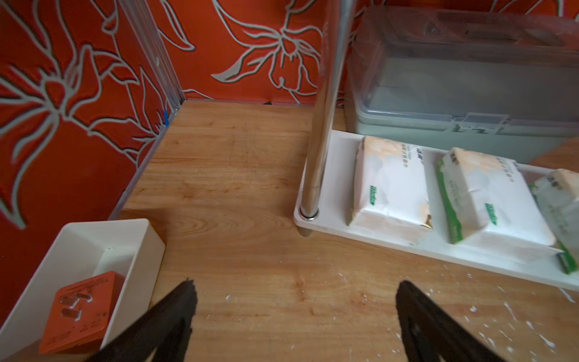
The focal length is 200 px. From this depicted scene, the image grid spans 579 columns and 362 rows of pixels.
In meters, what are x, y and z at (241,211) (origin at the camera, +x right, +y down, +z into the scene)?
(-0.091, 0.061, 0.365)

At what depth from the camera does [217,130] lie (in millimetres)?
487

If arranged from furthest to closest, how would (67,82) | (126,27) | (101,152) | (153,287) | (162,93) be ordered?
(162,93), (126,27), (101,152), (67,82), (153,287)

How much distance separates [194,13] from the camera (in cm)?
43.4

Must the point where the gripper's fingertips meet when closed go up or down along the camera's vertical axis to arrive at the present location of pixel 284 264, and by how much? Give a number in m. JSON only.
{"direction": "down", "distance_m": 0.079}

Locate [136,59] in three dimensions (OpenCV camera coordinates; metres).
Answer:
(-0.340, -0.237, 0.442)

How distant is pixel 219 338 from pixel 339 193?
246 millimetres

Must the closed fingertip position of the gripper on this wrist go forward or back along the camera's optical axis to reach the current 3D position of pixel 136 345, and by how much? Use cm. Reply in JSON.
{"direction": "back", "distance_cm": 3.3}

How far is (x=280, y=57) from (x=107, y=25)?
1.105ft

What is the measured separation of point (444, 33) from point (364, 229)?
0.325 metres

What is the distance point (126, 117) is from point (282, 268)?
1.395ft

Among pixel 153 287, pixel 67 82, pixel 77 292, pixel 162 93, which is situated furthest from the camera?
pixel 162 93

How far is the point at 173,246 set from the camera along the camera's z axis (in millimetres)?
325

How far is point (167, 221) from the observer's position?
1.146ft

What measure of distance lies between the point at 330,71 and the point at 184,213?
13.23 inches

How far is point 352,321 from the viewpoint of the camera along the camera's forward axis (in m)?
0.276

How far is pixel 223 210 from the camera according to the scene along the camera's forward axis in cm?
36.6

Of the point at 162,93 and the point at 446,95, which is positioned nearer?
the point at 446,95

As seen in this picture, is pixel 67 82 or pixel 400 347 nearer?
pixel 400 347

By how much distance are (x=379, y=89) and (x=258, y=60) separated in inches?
12.15

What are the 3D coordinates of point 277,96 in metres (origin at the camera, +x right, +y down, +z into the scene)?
(-0.040, -0.210, 0.575)

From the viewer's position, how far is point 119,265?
0.981 ft

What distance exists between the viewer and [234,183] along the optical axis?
0.399 meters

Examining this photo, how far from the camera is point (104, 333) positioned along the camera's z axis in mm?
208

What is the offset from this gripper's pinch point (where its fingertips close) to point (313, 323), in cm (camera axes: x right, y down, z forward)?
(2.9, 13.7, 17.7)

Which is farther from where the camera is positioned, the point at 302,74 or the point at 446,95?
the point at 302,74

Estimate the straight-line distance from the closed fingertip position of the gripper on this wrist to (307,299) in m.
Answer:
0.227
